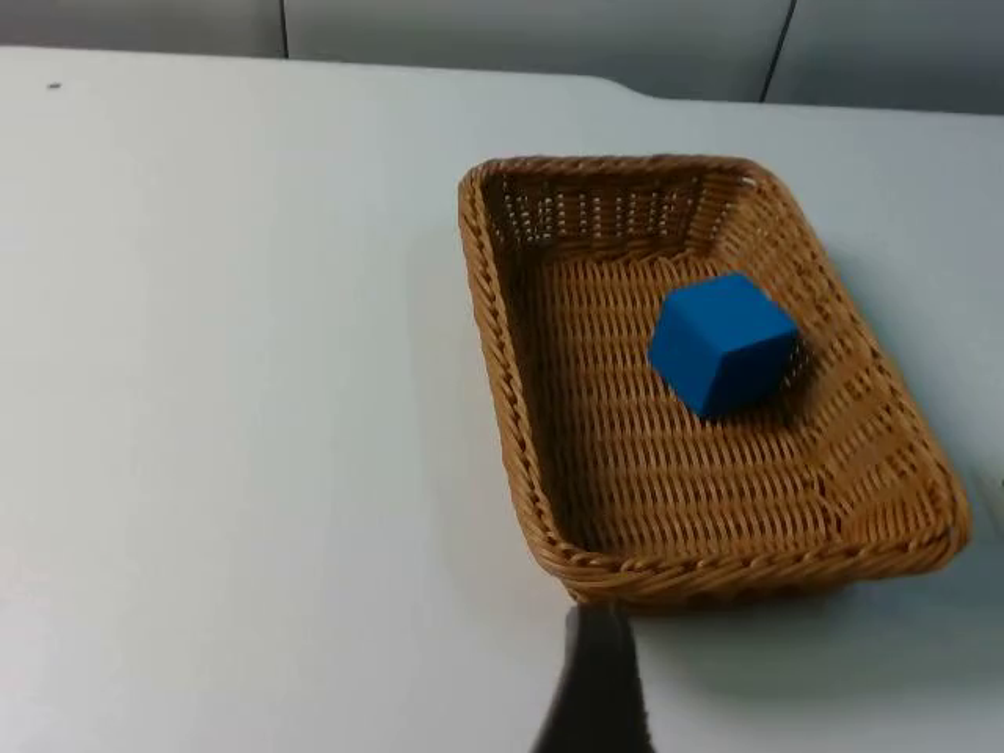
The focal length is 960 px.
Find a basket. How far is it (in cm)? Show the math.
Position in the image: (656, 509)
Edges: (495, 402), (873, 339)
Size in the image = sqrt((873 - 495)^2 + (402 - 339)^2) = 383 px
True size ≈ 19.7 cm
Depth = focal length * true size / size in the image = 960 * 19.7 / 383 = 49.4 cm
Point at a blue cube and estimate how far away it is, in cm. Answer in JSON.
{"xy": [723, 341], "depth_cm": 49.0}
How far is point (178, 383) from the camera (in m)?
0.524
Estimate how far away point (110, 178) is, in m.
0.642
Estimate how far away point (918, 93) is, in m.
0.852
